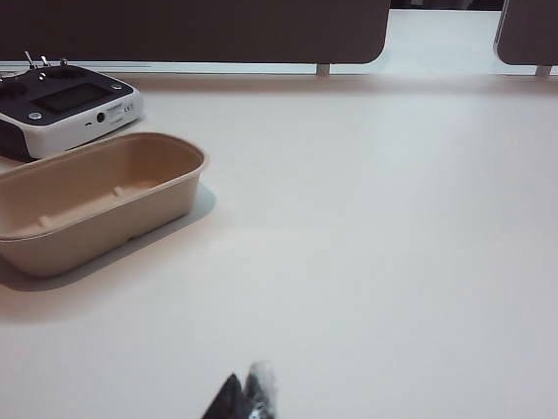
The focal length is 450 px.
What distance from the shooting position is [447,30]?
113.2 cm

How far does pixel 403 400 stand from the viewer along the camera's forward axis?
0.25m

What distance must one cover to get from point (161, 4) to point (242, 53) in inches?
5.66

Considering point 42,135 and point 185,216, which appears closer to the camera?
point 185,216

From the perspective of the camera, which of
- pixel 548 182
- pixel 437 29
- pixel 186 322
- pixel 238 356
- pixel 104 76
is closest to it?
pixel 238 356

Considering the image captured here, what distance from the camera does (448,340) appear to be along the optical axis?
0.937 ft

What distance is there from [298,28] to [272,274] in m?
0.53

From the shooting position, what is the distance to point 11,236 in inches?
11.62

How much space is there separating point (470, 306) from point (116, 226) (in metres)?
0.26

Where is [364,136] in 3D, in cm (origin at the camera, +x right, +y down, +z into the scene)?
(10.8, -9.1, 56.1)

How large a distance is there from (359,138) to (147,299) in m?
0.34

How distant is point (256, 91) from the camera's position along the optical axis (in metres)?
0.70

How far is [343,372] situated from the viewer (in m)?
0.27

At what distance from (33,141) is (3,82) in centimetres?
12.0

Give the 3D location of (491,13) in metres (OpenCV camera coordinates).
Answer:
(0.650, -0.600, 1.366)

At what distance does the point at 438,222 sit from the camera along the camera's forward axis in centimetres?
40.0

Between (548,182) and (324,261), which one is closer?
(324,261)

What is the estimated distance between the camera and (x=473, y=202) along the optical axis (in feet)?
1.41

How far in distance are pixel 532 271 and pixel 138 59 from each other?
2.183 ft

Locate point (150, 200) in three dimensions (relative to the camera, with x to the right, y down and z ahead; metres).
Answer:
(-0.099, -0.007, 0.350)

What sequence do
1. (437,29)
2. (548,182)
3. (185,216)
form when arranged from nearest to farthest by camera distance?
(185,216)
(548,182)
(437,29)

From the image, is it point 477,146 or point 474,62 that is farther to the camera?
point 474,62

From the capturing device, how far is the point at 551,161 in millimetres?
507
